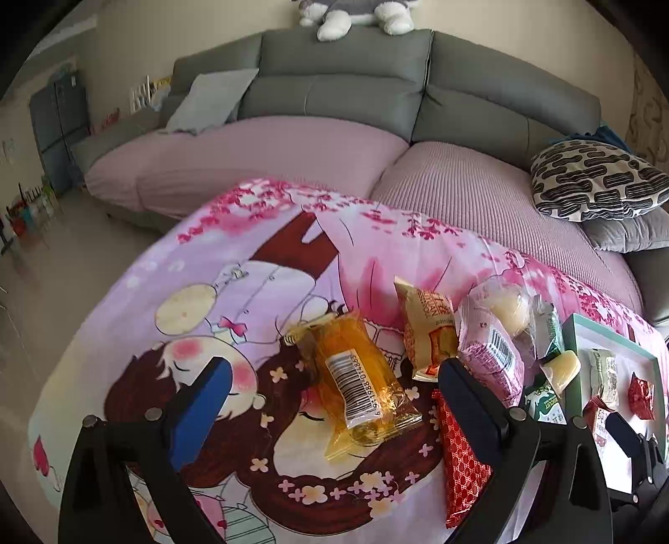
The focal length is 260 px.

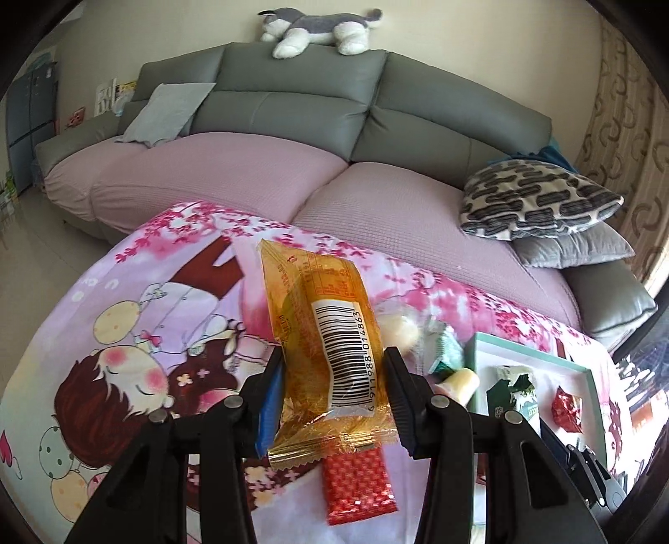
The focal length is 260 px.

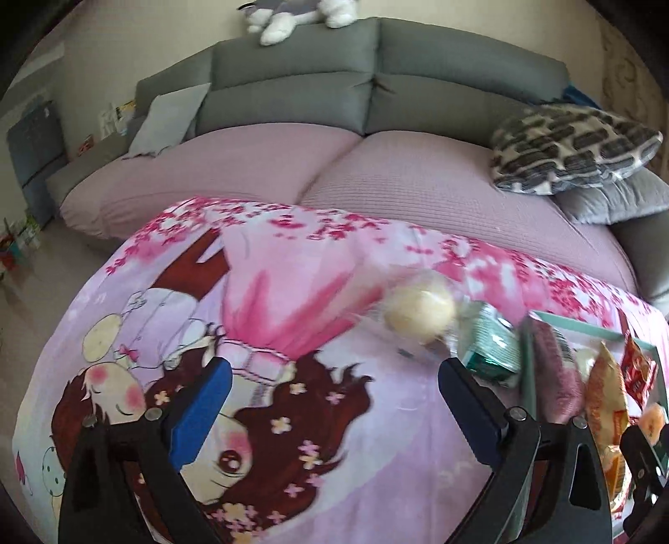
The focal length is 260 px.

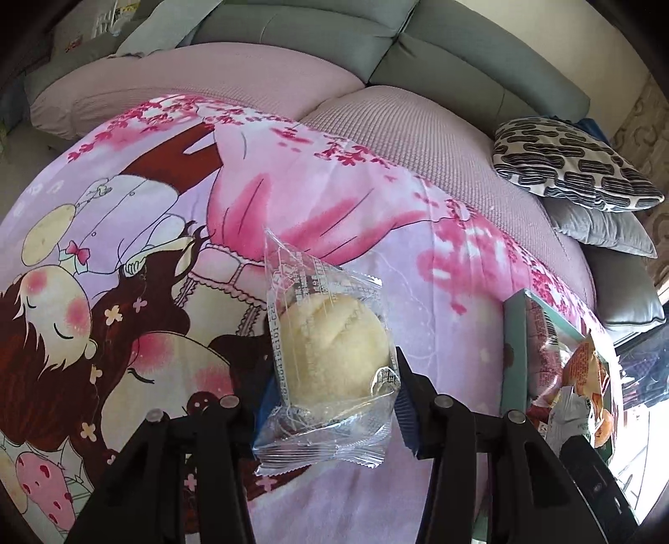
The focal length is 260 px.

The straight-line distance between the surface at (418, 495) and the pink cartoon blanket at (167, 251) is 22 cm.
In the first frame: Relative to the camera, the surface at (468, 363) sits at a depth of 15 cm.
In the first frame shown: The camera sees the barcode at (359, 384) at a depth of 15 cm.
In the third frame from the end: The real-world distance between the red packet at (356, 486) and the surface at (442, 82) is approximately 117 cm.
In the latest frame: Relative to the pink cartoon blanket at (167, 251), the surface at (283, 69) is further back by 29 cm.
